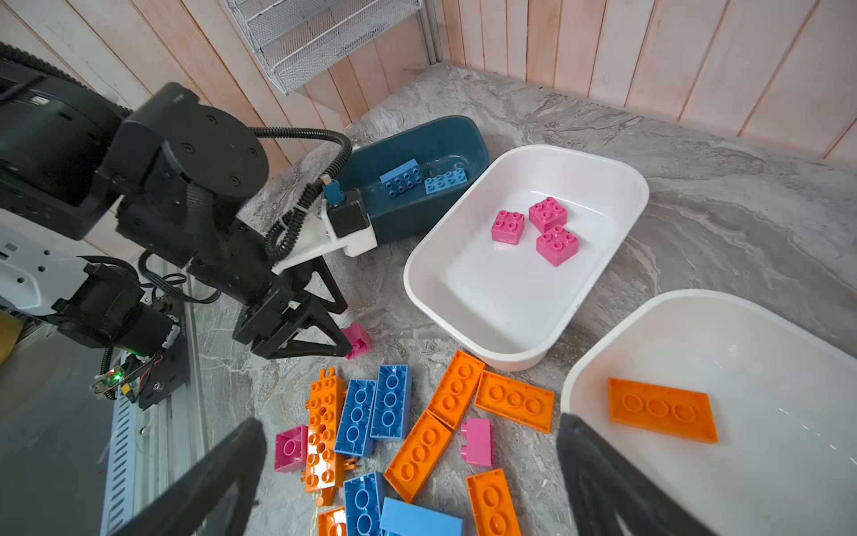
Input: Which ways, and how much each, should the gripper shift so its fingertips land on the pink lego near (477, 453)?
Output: Right by 2.3 in; down by 5.8 in; forward by 3.4 in
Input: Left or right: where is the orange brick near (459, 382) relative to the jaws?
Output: Right
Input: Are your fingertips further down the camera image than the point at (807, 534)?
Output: No
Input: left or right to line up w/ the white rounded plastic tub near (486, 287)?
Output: Right
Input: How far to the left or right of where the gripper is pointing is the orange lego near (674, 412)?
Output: Right by 8.0 in
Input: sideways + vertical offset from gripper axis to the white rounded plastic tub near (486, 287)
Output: Right by 3.8 in; down by 3.8 in
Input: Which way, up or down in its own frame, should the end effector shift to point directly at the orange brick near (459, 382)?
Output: Down
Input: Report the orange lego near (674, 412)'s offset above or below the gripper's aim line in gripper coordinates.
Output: Down by 4.3 in
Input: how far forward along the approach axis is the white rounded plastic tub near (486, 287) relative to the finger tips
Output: Approx. 9.4 in
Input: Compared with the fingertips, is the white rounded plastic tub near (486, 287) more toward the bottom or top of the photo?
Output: Top
